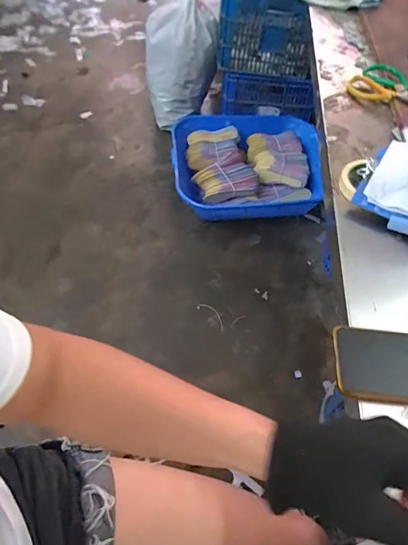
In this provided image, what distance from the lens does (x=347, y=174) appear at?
0.55 metres

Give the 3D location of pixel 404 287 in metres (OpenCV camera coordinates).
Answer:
(0.252, 0.019, 0.464)

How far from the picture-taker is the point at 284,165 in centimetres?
148.9

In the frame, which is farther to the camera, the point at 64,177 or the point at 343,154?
the point at 64,177

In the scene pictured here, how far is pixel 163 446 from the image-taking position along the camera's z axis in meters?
0.29

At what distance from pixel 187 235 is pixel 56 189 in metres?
0.60

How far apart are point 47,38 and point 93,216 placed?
1.28 m

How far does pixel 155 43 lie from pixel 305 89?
0.63 meters

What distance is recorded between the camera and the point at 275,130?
157.3 cm

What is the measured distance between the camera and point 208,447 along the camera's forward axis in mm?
275

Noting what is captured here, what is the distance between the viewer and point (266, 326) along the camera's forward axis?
1202mm

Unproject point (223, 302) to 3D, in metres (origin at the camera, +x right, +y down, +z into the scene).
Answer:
(0.067, 0.097, 1.257)

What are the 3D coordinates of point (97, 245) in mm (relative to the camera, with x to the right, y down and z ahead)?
(-410, -108, 1500)

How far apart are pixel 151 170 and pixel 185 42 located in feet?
1.76

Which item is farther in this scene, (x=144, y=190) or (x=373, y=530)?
(x=144, y=190)

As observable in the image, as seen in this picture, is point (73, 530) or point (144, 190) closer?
point (73, 530)

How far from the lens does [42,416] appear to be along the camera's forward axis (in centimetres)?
30.9

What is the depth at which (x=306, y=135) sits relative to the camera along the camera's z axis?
1.50 m

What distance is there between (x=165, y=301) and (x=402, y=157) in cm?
90.1

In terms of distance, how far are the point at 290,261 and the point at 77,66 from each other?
1.60 meters

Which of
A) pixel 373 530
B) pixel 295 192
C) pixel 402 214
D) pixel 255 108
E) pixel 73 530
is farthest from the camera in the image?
pixel 255 108

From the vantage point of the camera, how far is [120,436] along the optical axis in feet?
0.99

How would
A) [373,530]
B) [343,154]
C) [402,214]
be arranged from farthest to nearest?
[343,154] → [402,214] → [373,530]
